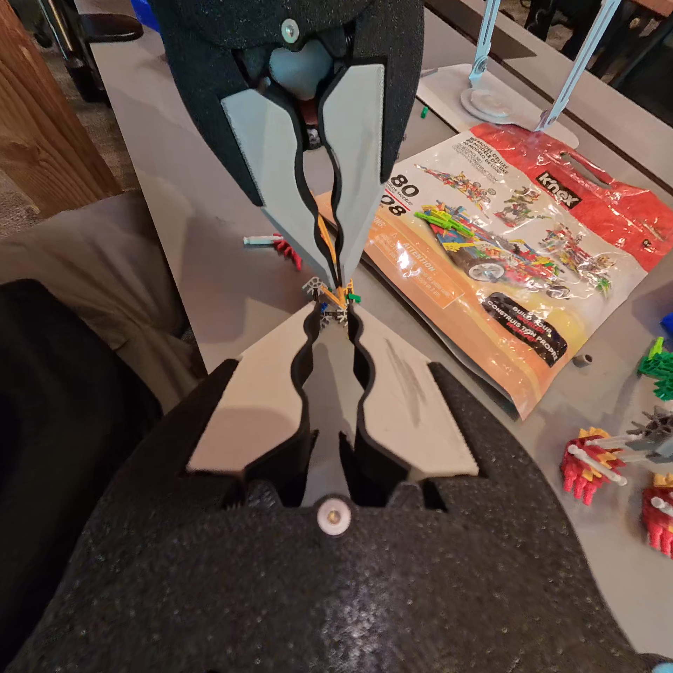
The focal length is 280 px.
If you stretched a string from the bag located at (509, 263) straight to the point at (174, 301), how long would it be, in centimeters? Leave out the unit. 37.4
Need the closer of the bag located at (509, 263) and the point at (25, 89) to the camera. bag located at (509, 263)
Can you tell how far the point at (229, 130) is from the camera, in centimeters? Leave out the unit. 11.5
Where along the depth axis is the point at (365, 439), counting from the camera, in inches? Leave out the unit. 2.8
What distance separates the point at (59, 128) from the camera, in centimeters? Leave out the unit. 62.0
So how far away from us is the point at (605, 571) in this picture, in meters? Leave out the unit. 0.167
